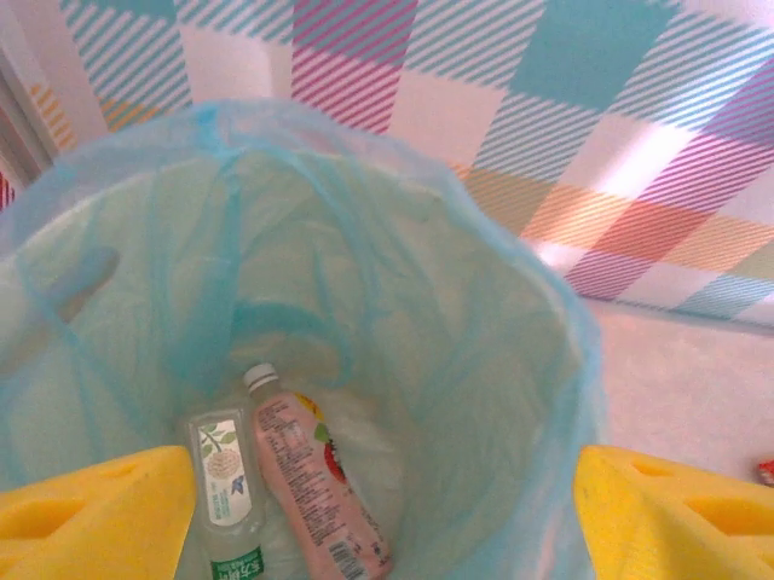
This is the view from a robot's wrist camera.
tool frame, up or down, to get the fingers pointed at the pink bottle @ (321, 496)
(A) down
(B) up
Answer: A
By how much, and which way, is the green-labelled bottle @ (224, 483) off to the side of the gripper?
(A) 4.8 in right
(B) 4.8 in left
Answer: B
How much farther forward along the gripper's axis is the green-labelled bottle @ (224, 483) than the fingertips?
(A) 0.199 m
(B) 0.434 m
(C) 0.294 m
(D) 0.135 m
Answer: A
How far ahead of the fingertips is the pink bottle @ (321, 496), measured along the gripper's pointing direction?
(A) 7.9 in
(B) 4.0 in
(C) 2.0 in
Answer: A
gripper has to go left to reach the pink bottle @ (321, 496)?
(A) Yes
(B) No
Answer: A
